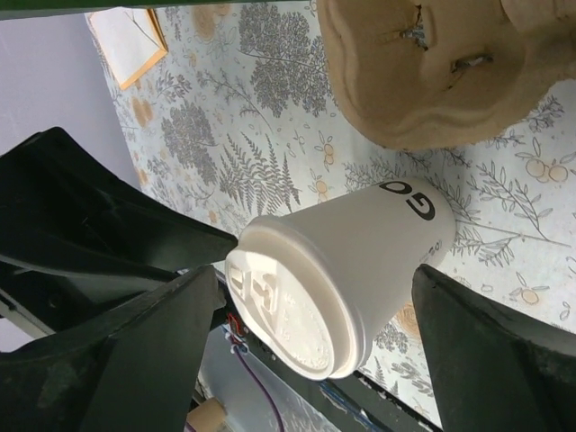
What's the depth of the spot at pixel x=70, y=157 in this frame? The depth is 0.215 m.
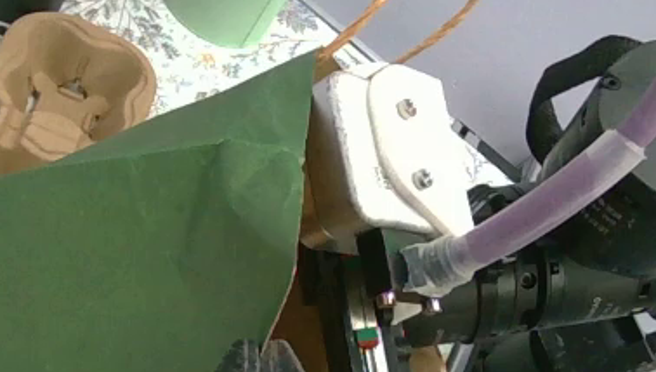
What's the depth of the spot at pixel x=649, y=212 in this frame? The depth is 0.214 m.
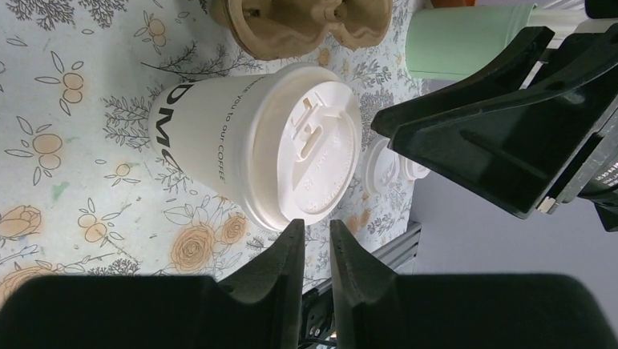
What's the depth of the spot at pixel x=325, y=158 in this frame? The depth is 0.190 m.
